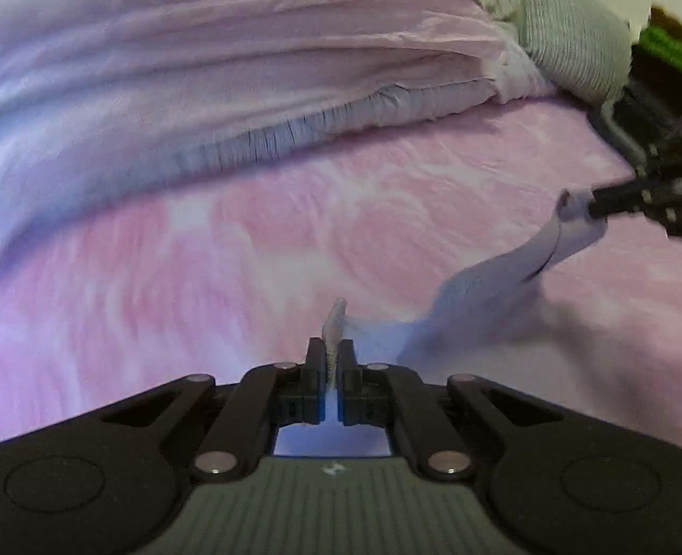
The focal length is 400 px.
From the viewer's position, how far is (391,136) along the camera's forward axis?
20.06 inches

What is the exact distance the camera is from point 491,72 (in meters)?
0.585

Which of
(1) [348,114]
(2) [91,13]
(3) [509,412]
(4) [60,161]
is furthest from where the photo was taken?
(1) [348,114]

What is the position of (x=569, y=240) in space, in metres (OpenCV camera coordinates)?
(0.167, -0.024, 0.255)

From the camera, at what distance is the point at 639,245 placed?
433 mm

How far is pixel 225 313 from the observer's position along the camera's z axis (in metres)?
0.299

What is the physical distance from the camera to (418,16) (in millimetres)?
417

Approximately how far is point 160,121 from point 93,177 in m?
0.093

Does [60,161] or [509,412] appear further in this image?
[60,161]

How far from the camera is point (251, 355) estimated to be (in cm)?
27.9

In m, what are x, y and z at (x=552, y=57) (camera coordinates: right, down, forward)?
(0.472, -0.475, 0.684)

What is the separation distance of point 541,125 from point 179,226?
0.635 metres

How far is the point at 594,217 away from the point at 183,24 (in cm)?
39.4

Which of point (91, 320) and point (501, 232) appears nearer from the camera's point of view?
point (91, 320)

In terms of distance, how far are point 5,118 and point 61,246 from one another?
141 millimetres

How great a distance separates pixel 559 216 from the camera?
253mm

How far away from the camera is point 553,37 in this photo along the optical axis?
0.669 meters

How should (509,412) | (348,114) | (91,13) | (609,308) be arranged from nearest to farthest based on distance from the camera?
(509,412) → (91,13) → (609,308) → (348,114)

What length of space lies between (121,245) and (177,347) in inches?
4.99

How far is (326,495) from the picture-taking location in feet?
0.179

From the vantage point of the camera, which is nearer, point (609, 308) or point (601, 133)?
point (609, 308)

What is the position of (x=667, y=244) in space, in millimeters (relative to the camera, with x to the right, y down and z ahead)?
(494, -39, 445)

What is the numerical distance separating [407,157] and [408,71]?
0.431 ft
